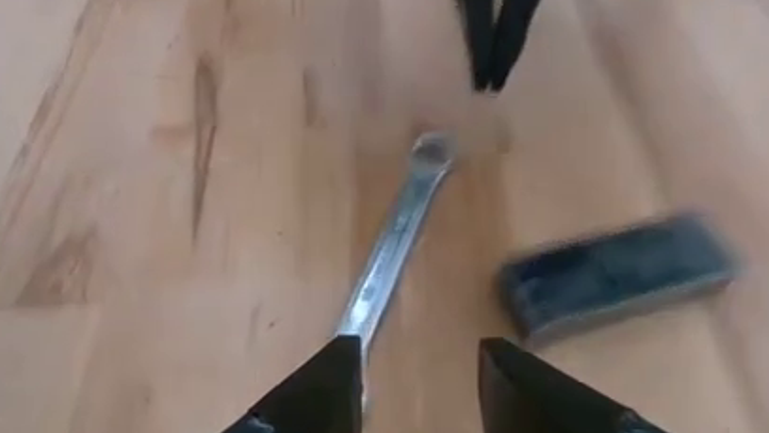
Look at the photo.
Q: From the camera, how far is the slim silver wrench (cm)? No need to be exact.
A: About 22 centimetres.
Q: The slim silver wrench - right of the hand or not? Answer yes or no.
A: yes
